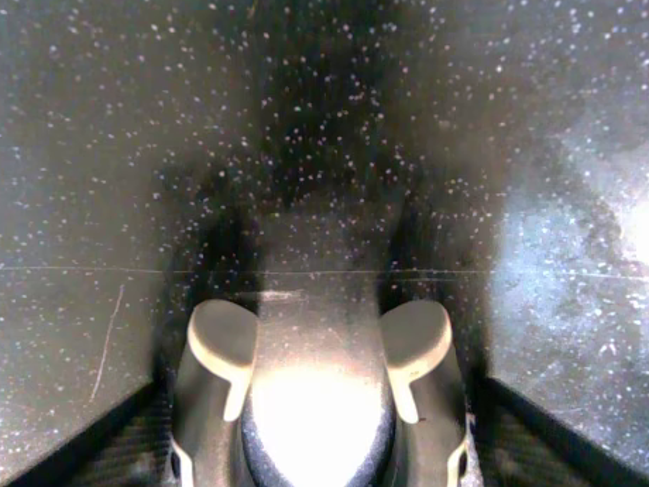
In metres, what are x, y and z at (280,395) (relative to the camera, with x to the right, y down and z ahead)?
(-0.009, 0.032, 0.095)

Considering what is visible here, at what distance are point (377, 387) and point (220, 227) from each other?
4.7cm

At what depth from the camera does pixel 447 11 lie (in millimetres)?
69

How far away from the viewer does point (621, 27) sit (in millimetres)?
71

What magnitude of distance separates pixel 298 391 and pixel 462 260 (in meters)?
0.042

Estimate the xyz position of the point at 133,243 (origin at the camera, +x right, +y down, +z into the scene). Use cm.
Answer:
(-3.4, 0.0, 8.0)

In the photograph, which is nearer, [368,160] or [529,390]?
[368,160]

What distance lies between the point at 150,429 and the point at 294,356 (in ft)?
0.103

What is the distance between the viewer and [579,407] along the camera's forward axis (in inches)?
4.03

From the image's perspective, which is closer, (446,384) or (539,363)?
(446,384)

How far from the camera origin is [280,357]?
9.1 cm

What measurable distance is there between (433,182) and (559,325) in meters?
0.041

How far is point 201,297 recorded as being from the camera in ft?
0.278

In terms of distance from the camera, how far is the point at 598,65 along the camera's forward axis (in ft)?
0.241

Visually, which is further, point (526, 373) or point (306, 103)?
point (526, 373)

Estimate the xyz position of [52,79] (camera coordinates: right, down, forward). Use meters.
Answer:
(-0.042, -0.026, 0.069)

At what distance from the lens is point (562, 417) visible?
4.06 inches

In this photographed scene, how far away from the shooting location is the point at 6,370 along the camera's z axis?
0.090 meters

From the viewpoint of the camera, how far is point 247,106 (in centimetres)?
7.2

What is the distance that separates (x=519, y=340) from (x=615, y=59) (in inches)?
2.09

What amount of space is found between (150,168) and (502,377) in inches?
3.19
